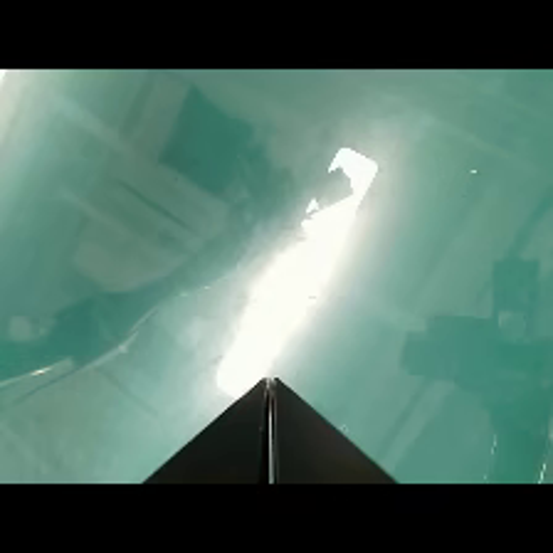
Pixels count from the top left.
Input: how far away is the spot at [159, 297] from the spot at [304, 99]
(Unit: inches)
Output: It's about 5.6 inches.
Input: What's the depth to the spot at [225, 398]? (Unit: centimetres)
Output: The depth is 33.9 centimetres.
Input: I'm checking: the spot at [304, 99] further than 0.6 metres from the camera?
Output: No
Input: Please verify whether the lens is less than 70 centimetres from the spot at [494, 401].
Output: Yes
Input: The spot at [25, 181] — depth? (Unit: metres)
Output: 0.374 metres, roughly.
